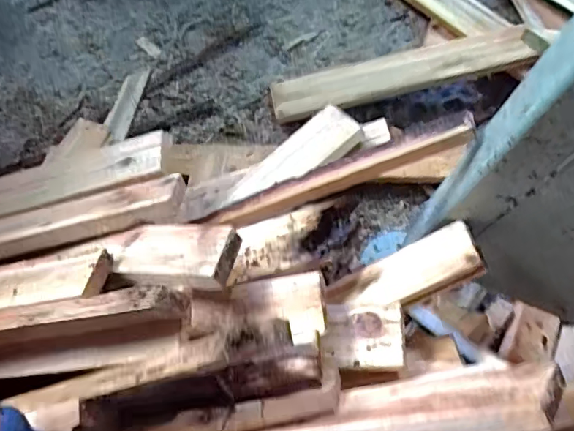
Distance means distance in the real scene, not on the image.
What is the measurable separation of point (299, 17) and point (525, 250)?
0.508 meters

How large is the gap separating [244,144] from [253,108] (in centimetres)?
6.3

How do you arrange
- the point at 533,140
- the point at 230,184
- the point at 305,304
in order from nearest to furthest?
the point at 533,140 < the point at 305,304 < the point at 230,184

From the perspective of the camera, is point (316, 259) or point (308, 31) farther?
point (308, 31)

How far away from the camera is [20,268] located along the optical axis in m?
0.431

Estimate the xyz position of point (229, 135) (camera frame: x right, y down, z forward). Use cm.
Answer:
(-8.3, -11.4, 75.2)

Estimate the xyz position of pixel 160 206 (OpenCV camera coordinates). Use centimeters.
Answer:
(-10.7, -0.7, 44.3)

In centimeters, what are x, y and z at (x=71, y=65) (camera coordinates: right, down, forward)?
(-30.8, -21.4, 74.8)

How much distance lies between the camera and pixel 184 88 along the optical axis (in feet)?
2.515

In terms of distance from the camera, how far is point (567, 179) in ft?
1.124

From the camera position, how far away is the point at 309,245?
0.453 meters

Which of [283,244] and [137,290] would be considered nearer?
[137,290]

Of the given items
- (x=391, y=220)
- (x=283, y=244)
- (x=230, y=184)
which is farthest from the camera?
(x=391, y=220)

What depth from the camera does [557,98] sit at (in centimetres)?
28.0

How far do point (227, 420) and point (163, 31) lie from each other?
22.00 inches

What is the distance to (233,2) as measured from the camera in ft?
2.507

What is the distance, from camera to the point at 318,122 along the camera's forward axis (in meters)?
0.528

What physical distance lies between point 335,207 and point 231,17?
46.0 cm

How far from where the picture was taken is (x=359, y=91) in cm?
74.7

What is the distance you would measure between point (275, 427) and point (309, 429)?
0.028 m

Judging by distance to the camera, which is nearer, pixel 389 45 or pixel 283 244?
pixel 283 244

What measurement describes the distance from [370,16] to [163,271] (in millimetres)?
583

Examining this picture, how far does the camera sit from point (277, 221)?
46.4 cm
